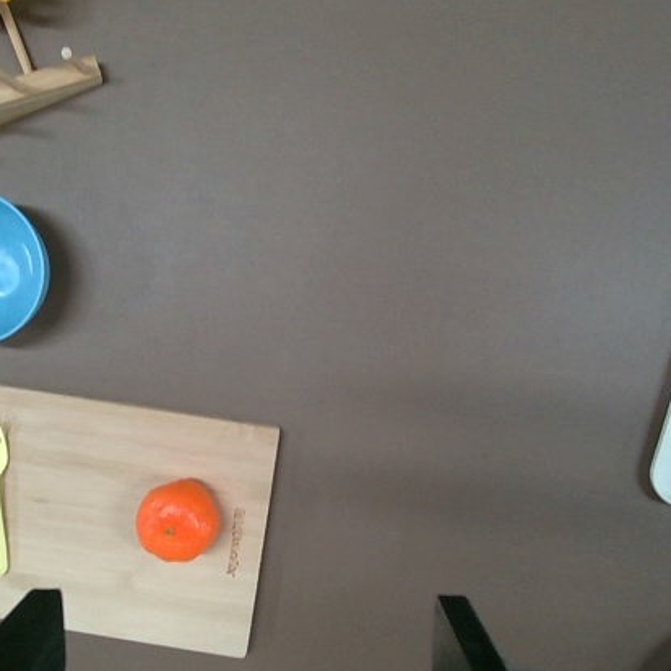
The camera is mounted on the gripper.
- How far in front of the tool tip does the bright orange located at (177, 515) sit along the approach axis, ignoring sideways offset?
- 38.4 centimeters more.
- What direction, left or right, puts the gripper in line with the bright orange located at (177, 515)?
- Left, I think.
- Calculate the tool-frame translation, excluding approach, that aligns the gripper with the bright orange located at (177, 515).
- It's 8.8 centimeters to the left and 8.1 centimeters down in the gripper's frame.
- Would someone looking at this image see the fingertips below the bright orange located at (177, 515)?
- Yes.
